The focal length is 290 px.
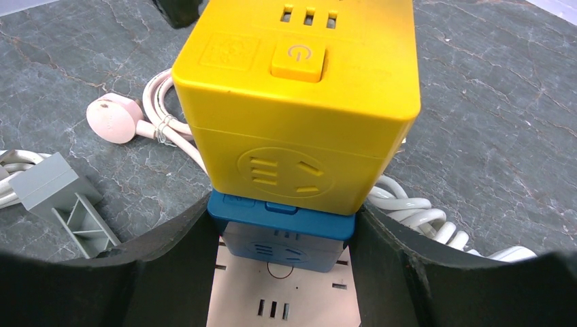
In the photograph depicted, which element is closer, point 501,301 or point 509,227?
point 501,301

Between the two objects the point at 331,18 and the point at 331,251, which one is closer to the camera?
the point at 331,18

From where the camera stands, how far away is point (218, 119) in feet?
0.248

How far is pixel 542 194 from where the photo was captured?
224mm

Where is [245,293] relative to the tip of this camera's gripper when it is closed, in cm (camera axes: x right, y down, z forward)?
(-2.0, 5.1, 0.4)

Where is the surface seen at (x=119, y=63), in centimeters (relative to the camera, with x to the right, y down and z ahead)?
(-16.5, -9.9, 28.7)

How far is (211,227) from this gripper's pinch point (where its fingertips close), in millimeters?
41

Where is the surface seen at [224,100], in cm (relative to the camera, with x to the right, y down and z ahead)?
(-1.5, -1.5, 6.9)

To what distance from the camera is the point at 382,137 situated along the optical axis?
7.0cm

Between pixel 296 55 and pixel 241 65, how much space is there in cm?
1.3

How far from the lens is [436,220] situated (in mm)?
181

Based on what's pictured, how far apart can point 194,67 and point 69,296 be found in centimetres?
5.1

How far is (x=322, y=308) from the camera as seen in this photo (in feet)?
0.494

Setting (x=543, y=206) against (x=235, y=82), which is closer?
(x=235, y=82)

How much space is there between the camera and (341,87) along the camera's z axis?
6.7 centimetres

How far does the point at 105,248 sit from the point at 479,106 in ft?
1.052

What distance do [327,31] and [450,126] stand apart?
0.224 meters

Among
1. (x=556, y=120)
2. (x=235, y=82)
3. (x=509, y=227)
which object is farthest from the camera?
(x=556, y=120)

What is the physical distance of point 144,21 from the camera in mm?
324

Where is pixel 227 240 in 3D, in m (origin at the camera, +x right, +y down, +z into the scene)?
(-0.028, 0.036, 0.137)

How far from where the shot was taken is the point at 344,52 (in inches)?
2.88

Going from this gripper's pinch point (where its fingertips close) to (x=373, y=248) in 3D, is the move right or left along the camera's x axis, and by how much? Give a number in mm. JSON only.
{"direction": "right", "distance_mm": 31}

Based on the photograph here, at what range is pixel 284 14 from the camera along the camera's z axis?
0.082m

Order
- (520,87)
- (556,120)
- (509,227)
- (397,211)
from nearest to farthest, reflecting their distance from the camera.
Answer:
(397,211) → (509,227) → (556,120) → (520,87)

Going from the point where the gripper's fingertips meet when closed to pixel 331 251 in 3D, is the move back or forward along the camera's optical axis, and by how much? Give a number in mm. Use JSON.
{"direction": "back", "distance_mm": 26}

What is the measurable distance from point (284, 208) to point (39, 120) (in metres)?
0.254
